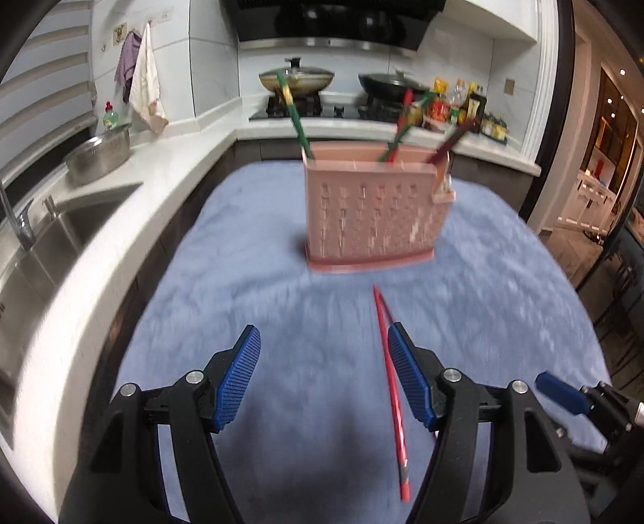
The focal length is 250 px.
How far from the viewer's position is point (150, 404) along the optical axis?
62 mm

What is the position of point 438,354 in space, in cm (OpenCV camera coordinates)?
(12.4, 9.9, 23.0)

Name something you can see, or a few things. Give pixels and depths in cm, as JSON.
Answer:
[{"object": "pink utensil holder", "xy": [372, 214], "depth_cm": 26.3}, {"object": "blue cloth", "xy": [282, 282], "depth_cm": 29.9}]

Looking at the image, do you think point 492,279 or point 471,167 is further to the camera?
point 471,167

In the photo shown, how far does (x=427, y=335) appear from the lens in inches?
9.71

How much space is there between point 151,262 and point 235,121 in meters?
0.68

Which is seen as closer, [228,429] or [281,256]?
[228,429]

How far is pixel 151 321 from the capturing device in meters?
0.25

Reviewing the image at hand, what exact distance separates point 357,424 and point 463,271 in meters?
0.25

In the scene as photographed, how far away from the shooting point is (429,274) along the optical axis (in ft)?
1.01

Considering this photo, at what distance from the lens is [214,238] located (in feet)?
1.20

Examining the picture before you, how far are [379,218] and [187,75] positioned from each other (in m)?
0.79

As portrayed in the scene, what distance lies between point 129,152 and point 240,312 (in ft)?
2.71

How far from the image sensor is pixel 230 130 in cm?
67.3

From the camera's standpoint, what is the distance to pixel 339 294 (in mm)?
287

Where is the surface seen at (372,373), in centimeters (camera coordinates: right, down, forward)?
(4.9, 10.8, 21.8)

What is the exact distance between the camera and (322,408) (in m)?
0.19

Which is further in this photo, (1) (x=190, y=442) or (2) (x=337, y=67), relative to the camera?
(2) (x=337, y=67)
